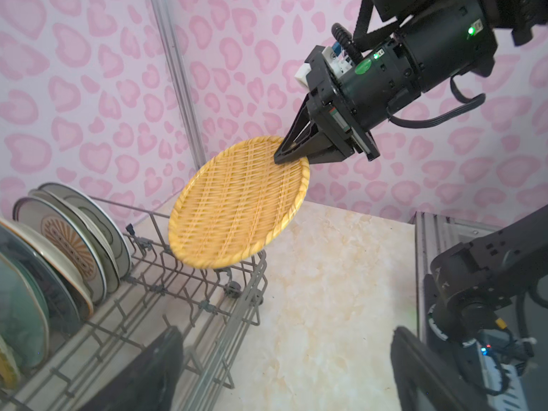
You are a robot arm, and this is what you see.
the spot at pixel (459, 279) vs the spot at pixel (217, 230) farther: The spot at pixel (459, 279).
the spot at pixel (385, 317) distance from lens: 423 mm.
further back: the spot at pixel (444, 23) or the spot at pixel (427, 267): The spot at pixel (427, 267).
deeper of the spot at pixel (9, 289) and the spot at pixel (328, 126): The spot at pixel (9, 289).
